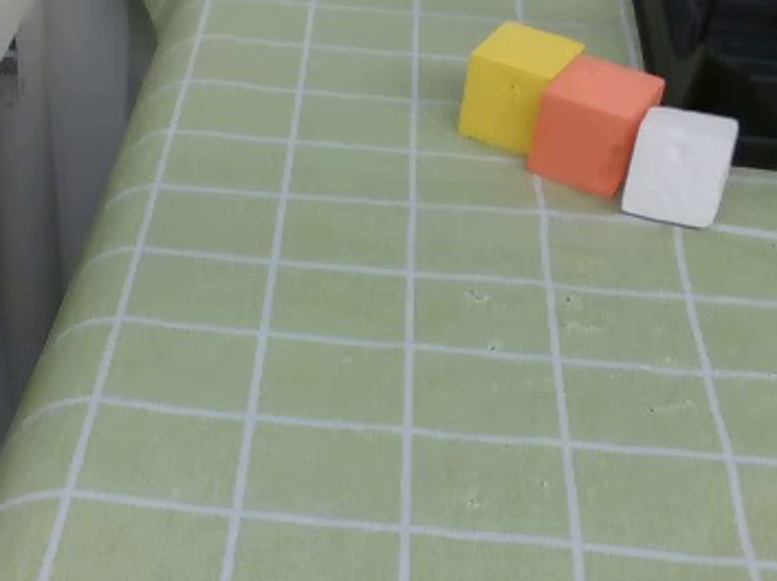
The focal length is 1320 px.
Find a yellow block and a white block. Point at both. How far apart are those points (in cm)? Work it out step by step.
Yellow block: pixel (518, 80), depth ≈ 51.0 cm
White block: pixel (681, 163), depth ≈ 48.0 cm
Gap in the image plane ≈ 6.5 cm
Depth gap = 51.0 - 48.0 = 3.0 cm
Total distance = √(gap in the image plane² + depth gap²) = √(6.5² + 3.0²) = 7.2 cm
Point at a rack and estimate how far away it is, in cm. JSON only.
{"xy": [751, 38], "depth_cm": 54.7}
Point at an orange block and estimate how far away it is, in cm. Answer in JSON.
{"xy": [593, 122], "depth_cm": 49.2}
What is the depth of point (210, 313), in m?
0.44
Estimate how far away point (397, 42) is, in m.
0.59
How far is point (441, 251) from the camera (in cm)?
47.7
